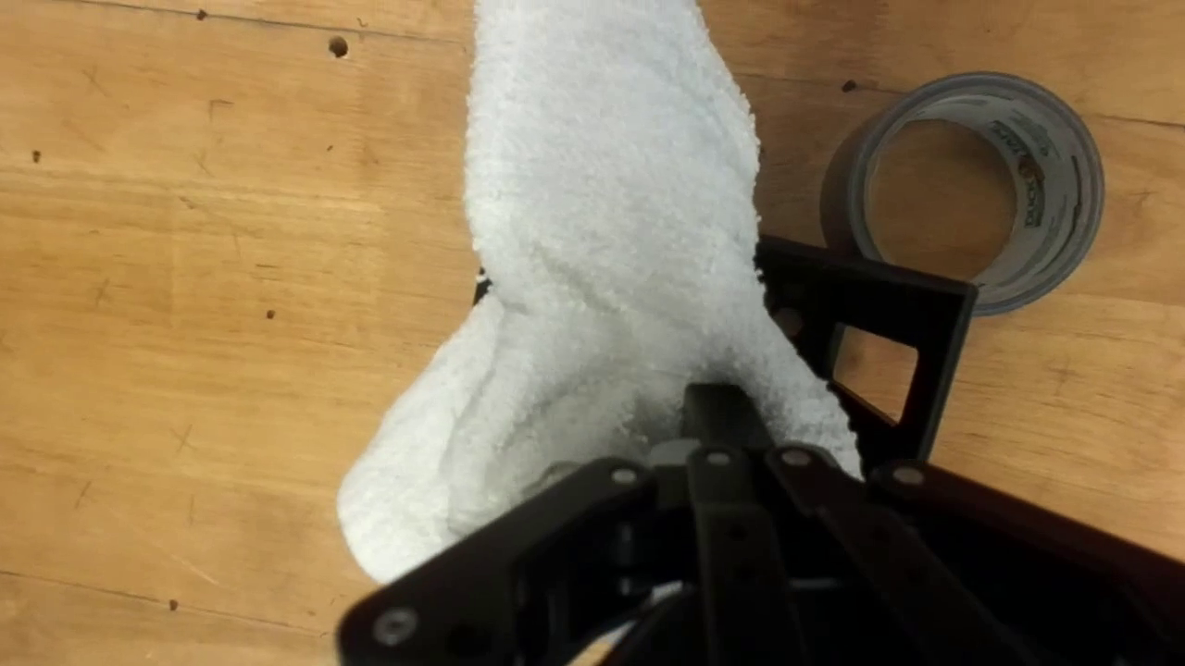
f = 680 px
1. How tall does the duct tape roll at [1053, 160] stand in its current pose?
It's 48 millimeters tall.
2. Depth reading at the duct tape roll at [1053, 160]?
Estimated at 268 millimeters.
